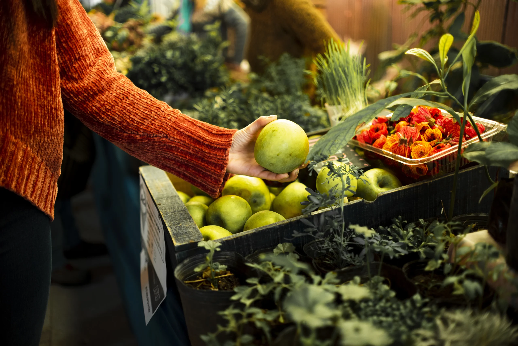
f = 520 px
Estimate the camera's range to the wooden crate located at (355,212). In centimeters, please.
73.6
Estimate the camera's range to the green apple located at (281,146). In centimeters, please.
78.5
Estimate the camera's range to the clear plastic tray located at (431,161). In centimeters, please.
76.5
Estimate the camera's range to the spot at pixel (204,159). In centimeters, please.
78.2
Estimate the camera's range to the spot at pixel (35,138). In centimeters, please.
68.4
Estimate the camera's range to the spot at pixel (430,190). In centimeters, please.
77.0
